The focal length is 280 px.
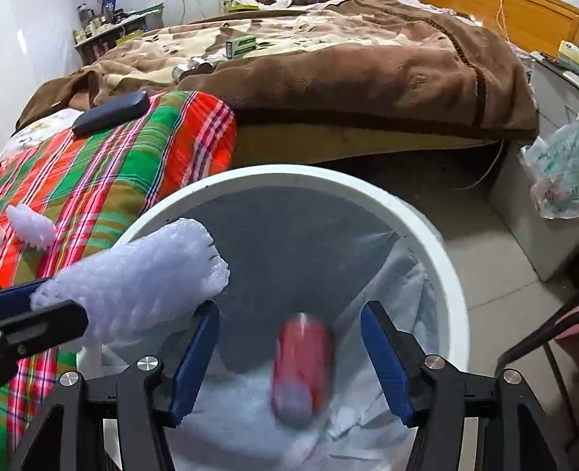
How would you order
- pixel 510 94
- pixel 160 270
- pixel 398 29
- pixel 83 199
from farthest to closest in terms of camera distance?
pixel 398 29
pixel 510 94
pixel 83 199
pixel 160 270

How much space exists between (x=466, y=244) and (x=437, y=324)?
757 millimetres

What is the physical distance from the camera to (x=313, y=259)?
0.24 m

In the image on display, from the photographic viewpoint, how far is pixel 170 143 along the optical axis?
326 mm

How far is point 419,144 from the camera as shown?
657 mm

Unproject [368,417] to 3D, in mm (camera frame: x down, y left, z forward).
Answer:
(139, -61, 179)

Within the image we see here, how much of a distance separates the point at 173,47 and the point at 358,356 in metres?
1.20

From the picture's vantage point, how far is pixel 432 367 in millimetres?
70

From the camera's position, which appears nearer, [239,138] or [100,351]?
[100,351]

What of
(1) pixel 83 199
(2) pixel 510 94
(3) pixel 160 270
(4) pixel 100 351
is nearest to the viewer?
(3) pixel 160 270

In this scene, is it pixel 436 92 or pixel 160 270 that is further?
pixel 436 92

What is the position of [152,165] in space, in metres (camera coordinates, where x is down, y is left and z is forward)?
(-0.077, 0.151, 0.281)

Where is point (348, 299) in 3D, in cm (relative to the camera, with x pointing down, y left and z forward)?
(5.4, -5.0, 23.4)

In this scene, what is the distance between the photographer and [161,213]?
0.20 metres

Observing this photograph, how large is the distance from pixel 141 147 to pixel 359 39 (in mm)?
836

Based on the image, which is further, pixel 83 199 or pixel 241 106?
pixel 241 106

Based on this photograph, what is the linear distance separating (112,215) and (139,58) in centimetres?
100.0

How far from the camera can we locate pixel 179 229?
0.12 meters

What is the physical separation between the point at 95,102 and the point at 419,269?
79.9cm

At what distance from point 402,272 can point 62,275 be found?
0.654ft

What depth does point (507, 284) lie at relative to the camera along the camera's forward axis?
0.64m

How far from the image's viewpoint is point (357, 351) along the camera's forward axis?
0.767 ft

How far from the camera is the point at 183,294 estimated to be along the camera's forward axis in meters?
0.11
